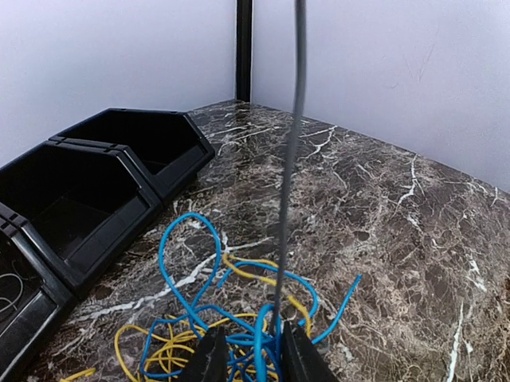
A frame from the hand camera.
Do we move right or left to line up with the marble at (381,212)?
Right.
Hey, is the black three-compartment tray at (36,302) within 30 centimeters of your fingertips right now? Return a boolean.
True
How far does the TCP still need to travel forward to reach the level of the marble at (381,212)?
19.4 centimeters.
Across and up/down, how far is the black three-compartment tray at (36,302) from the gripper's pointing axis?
Left 14.4 centimeters and down 3.5 centimeters.
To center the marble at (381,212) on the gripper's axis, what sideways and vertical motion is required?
Right 15.0 centimeters and down 5.3 centimeters.
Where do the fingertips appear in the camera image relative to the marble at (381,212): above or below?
Below.
